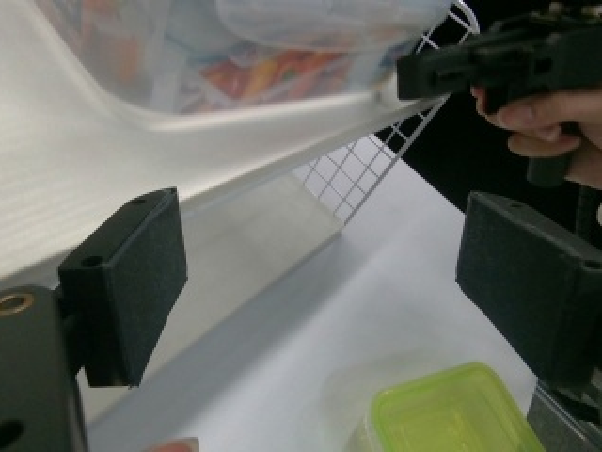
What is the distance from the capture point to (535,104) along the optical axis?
237mm

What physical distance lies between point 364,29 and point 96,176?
0.477 ft

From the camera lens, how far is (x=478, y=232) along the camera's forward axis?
10.0cm

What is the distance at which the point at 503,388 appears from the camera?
0.359 m

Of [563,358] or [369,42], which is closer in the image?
[563,358]

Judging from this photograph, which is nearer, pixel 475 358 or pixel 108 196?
pixel 108 196

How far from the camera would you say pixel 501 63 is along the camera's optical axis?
8.89 inches

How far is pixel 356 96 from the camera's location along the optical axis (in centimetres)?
25.2

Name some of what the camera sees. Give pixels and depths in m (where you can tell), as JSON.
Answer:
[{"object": "basket mesh", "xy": [348, 170]}, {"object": "box", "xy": [254, 48], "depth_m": 0.168}, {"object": "tub", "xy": [450, 415], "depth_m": 0.330}]

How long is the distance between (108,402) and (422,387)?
0.232m

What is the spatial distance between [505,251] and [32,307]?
0.093 metres

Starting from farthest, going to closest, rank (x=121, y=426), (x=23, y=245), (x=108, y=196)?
1. (x=121, y=426)
2. (x=108, y=196)
3. (x=23, y=245)

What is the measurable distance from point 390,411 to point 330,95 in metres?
0.229

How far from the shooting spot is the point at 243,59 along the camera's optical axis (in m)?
0.169

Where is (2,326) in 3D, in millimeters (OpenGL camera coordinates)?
(-46, -16, -62)

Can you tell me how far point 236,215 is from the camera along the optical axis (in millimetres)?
407

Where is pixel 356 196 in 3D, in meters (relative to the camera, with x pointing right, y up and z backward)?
(0.073, 0.038, -0.539)

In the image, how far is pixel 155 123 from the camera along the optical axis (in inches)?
6.50
